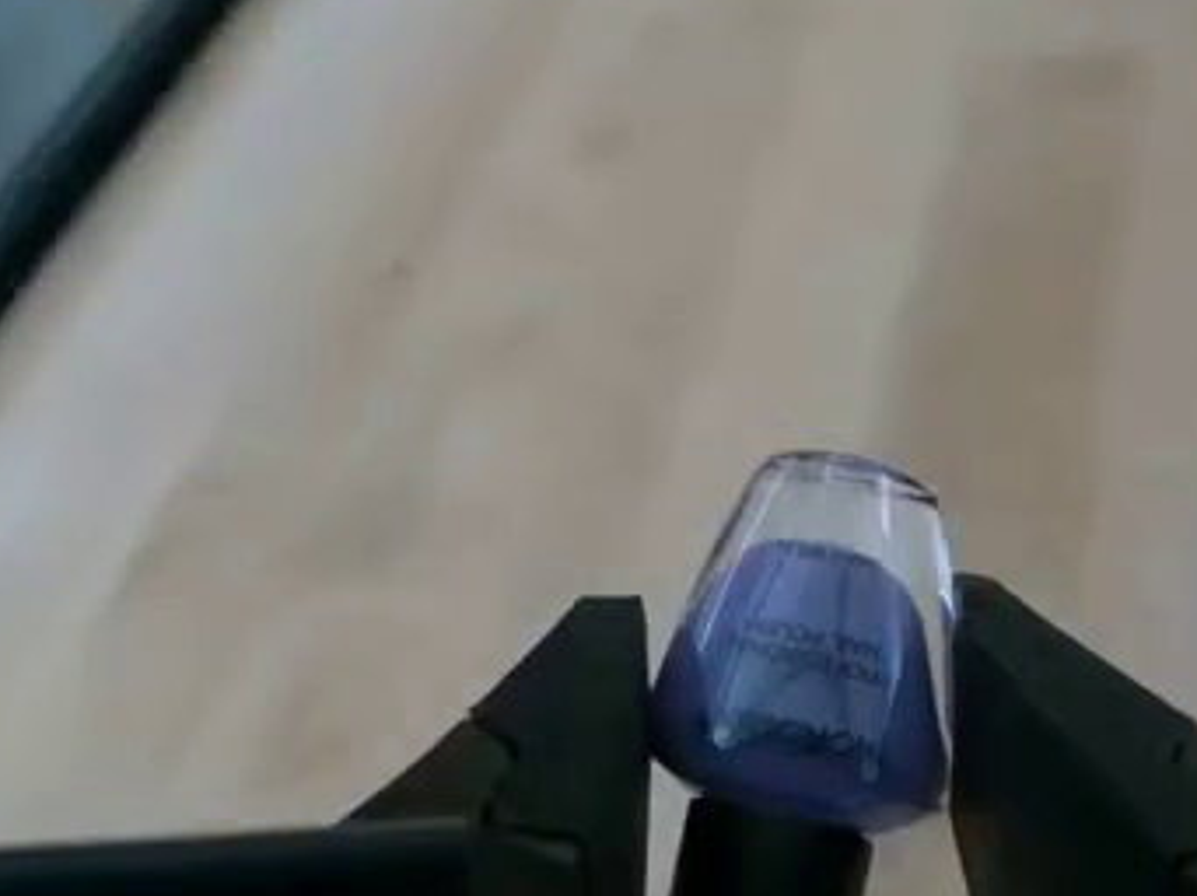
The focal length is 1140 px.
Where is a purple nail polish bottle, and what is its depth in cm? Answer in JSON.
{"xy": [806, 663], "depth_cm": 8.9}
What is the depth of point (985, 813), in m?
0.086
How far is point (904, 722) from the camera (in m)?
0.089
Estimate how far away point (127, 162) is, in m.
0.415
